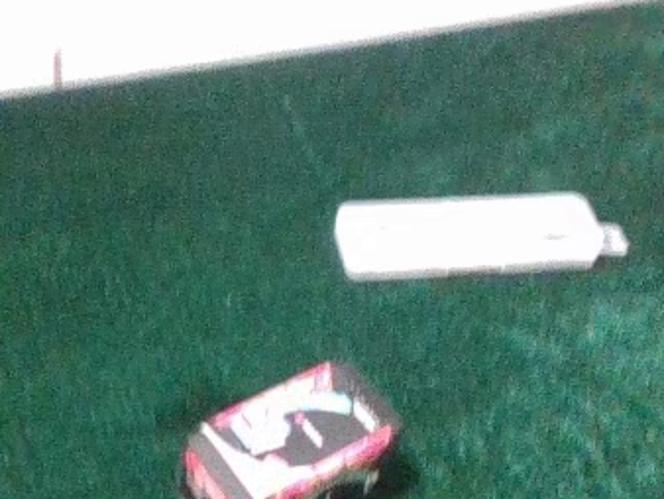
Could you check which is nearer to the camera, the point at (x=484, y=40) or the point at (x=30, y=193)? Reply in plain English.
Closer: the point at (x=30, y=193)

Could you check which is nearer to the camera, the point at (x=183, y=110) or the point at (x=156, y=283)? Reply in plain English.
Closer: the point at (x=156, y=283)

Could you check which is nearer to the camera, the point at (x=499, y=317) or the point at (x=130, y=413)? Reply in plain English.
Closer: the point at (x=130, y=413)

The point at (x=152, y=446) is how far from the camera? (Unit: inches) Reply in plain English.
18.6 inches, roughly.

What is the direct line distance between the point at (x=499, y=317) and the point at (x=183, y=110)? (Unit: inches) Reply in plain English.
They're about 7.7 inches apart.

